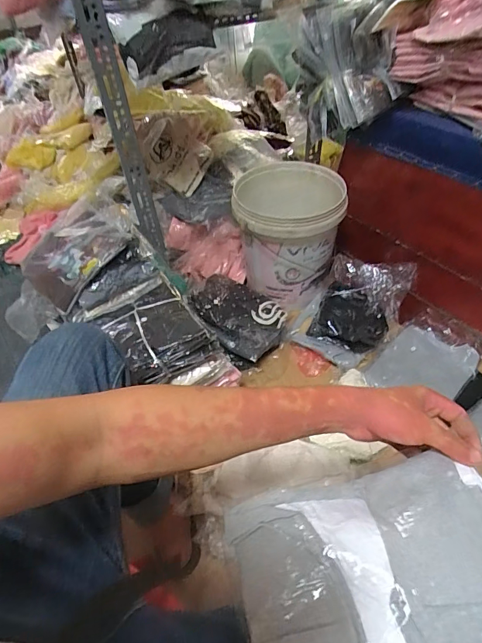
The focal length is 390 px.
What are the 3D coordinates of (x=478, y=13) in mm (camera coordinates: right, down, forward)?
(428, -555, 694)

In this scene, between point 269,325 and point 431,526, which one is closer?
point 431,526

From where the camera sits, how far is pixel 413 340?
104.2 centimetres

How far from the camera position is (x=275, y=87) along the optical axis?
6.607ft

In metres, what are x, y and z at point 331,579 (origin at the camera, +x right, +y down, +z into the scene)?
(0.076, 0.215, 0.329)

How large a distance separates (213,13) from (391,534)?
37.48 inches

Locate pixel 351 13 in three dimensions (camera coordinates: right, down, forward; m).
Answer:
(0.231, -0.641, 0.802)

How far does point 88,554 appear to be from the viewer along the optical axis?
16.61 inches

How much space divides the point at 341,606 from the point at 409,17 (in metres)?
0.992

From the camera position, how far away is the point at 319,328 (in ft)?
3.563

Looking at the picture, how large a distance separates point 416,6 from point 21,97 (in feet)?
7.158

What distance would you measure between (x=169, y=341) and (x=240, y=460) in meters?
0.264

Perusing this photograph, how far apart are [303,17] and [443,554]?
3.391 ft

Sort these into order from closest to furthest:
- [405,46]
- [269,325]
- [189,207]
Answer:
1. [405,46]
2. [269,325]
3. [189,207]

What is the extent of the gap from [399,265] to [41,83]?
7.245ft

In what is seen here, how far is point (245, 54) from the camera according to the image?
6.975 feet

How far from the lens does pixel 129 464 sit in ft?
1.135

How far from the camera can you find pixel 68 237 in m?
0.938

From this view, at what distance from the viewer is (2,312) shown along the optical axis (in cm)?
102.8

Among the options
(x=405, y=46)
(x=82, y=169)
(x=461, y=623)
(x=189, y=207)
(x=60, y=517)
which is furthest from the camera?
(x=82, y=169)

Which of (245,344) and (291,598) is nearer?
(291,598)

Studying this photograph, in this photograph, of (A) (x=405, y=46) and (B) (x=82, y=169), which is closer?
(A) (x=405, y=46)

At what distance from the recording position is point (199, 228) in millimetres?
1242
